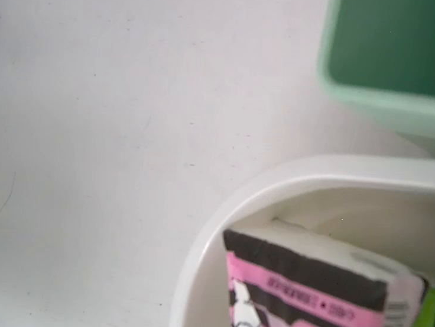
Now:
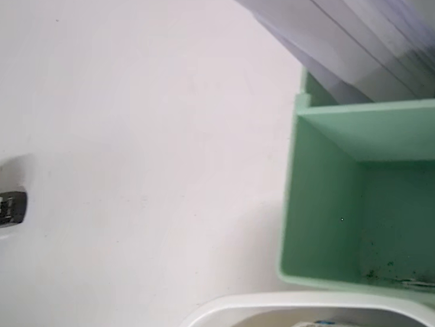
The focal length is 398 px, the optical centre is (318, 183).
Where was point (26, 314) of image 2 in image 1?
out of view
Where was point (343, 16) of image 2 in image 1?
out of view
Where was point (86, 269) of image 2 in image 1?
[59, 108]
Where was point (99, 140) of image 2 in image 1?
out of view
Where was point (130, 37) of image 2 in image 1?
out of view
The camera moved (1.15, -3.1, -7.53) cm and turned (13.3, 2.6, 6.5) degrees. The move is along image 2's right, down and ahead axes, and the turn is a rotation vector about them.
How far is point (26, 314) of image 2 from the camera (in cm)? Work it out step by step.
Match in image 1: out of view, so can't triangulate
Depth ≈ 33.9 cm
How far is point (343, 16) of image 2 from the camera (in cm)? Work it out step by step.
Match in image 1: out of view, so can't triangulate
Depth ≈ 16.0 cm
